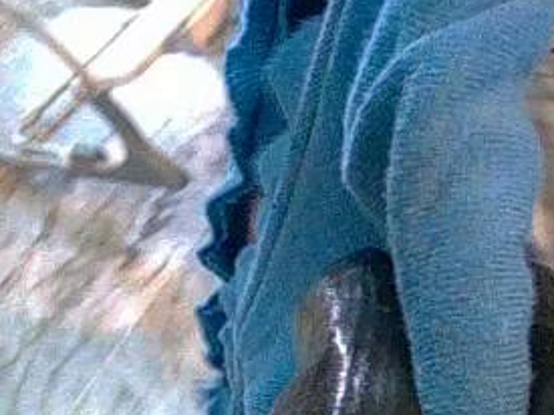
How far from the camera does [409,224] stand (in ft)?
0.221

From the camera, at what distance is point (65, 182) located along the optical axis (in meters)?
1.106

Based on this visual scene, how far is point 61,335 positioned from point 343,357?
93.2 cm

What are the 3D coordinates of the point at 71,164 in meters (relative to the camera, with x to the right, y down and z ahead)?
(-0.260, -0.053, 1.094)

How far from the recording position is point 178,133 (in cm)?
116.7

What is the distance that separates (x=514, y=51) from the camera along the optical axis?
0.073 m

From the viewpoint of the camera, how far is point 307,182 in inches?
4.02

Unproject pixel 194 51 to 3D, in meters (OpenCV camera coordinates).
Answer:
(-0.099, -0.191, 1.053)

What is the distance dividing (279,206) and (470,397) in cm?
5.2

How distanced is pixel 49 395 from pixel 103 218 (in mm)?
249

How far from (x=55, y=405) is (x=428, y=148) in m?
0.889

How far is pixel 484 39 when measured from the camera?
0.071 metres

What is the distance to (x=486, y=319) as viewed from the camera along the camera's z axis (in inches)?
2.51

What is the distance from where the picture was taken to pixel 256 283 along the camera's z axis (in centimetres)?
11.7

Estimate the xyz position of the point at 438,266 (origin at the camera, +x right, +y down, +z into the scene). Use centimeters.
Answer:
(1.3, 0.5, 6.6)

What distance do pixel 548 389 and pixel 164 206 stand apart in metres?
1.027

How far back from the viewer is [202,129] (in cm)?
116.8
